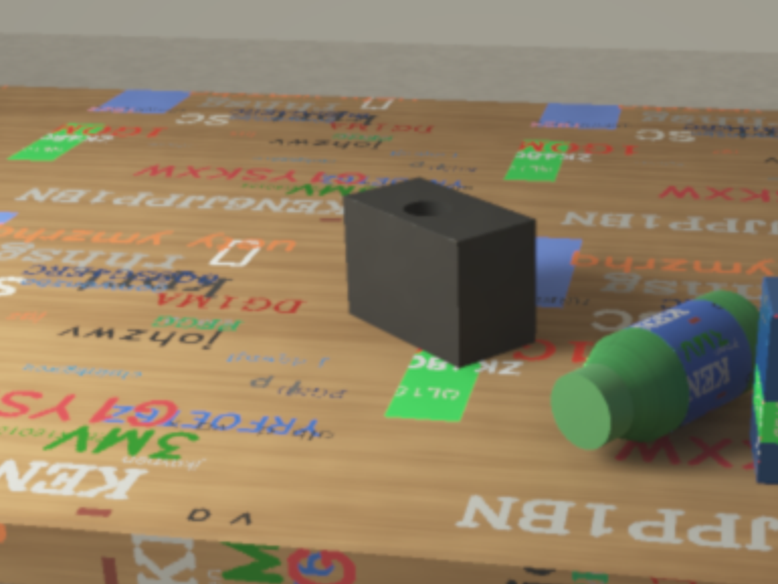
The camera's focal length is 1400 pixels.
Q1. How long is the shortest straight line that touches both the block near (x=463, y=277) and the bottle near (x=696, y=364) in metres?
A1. 0.069m

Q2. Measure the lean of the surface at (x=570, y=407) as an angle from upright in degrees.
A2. 0°

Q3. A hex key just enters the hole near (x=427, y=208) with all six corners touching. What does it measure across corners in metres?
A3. 0.022m

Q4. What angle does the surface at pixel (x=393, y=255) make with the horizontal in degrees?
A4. 90°

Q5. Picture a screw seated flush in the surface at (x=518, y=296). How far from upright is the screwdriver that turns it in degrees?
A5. 90°

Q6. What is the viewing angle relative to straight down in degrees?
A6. 68°

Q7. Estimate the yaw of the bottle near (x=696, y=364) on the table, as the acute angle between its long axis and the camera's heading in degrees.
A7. 50°

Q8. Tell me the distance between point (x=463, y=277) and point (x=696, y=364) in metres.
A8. 0.114m

